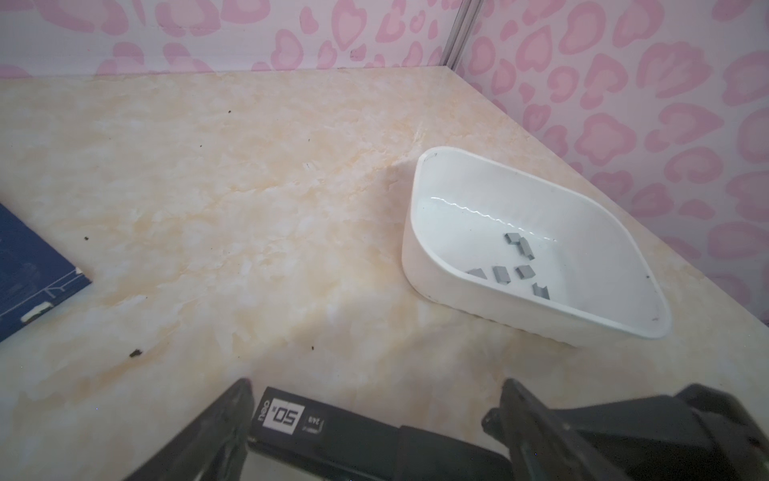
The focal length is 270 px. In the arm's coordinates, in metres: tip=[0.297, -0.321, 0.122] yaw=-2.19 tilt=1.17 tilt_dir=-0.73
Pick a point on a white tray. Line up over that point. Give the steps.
White tray: at (476, 199)
Where the gripper would land: (338, 426)
Offset right in the image ≈ 0.157 m
Offset up in the image ≈ 0.226 m
Image right, in the arm's axes = (cos(yaw), sin(yaw)) = (cos(-2.19), sin(-2.19)) = (-0.580, -0.814)
Image up, in the arm's axes = (-sin(yaw), cos(yaw)) = (0.814, -0.580)
Move = offset right · image right + offset up · image up = 0.157 · (-0.580, -0.814) + 0.226 · (0.814, -0.580) = (0.093, -0.259) m
New position = tip + move = (0.297, -0.321) + (0.093, -0.259) = (0.390, -0.580) m
Length of the move = √(0.093² + (-0.259)²) = 0.275 m
Lined up already (within 0.02 m)? 0.275 ≥ 0.02, so no
